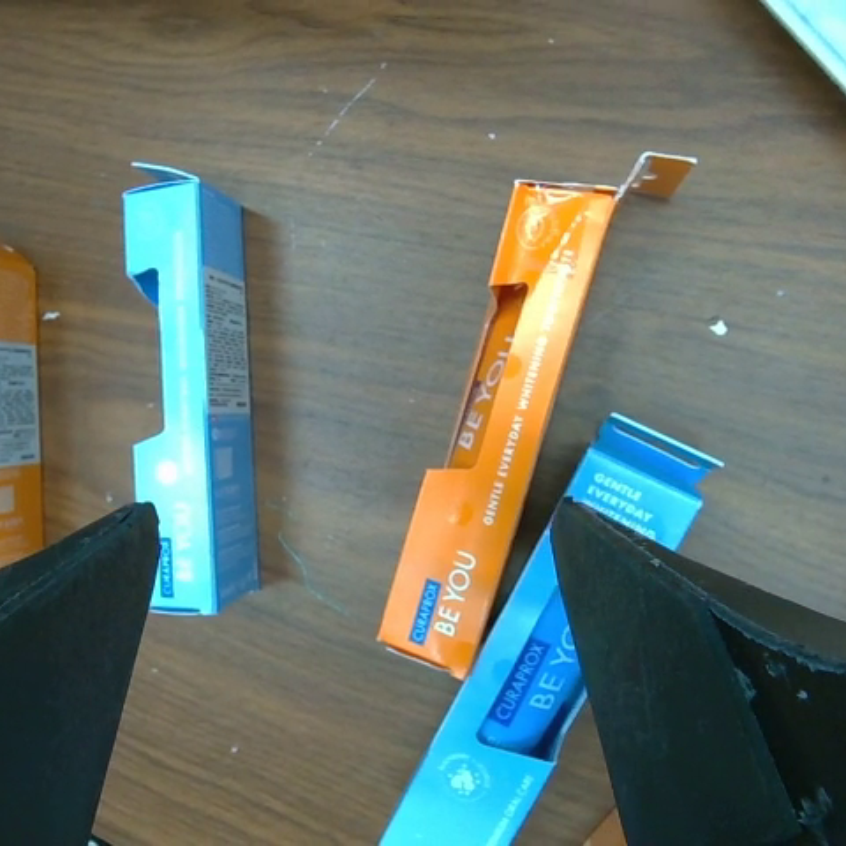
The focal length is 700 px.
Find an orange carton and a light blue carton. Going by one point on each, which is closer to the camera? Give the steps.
Orange carton: pixel (469, 506), depth ≈ 22.1 cm
Light blue carton: pixel (194, 467), depth ≈ 25.2 cm
Comparison: 22.1 < 25.2
Closer: orange carton
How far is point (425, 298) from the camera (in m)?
0.261
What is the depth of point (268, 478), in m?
0.284
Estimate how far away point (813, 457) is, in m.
0.223
